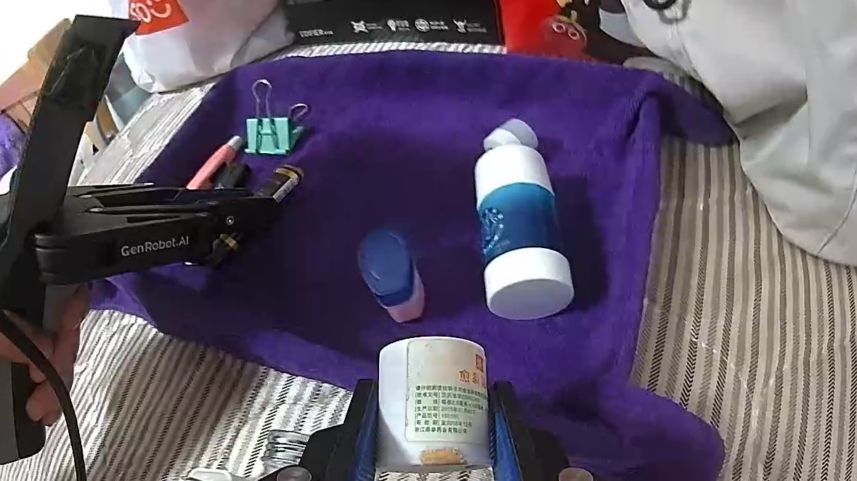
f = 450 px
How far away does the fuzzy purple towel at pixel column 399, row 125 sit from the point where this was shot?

about 28.1 cm

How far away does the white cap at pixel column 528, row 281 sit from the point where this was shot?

about 16.7 cm

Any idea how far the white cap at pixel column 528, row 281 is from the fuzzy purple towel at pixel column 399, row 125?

about 16.5 cm

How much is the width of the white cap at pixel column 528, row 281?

about 3.4 cm

